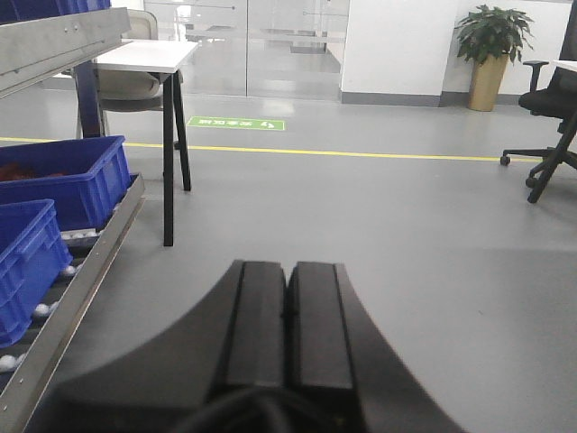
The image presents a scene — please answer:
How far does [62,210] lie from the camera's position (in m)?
1.26

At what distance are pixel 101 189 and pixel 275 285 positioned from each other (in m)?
1.31

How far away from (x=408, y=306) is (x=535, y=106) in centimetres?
168.5

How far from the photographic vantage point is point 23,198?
48.73 inches

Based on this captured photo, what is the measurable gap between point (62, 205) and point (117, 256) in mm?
560

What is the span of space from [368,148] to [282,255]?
1.57 metres

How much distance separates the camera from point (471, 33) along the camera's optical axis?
4.17m

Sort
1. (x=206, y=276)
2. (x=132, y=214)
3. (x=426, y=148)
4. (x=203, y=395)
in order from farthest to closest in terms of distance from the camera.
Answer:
(x=426, y=148) > (x=206, y=276) > (x=132, y=214) > (x=203, y=395)

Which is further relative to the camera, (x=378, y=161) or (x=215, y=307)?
(x=378, y=161)

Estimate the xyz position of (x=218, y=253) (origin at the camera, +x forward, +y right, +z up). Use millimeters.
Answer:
(1816, -248, -242)

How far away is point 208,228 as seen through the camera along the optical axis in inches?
78.93

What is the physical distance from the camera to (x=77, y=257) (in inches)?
46.67

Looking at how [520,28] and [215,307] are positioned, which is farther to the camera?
[520,28]

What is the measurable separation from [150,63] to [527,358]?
154.9 centimetres

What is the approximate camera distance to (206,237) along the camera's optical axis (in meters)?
1.94

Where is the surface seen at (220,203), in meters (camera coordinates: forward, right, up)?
(2.248, -0.298, -0.045)

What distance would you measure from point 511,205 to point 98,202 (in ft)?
6.70

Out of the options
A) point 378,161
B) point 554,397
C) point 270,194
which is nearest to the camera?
point 554,397

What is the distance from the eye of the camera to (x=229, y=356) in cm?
8.2

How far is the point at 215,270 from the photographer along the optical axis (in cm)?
171.4

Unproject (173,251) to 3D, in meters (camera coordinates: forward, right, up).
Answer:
(1.824, -0.433, -0.232)

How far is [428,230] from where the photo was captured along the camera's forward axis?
208.5cm

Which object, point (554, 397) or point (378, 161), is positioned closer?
point (554, 397)
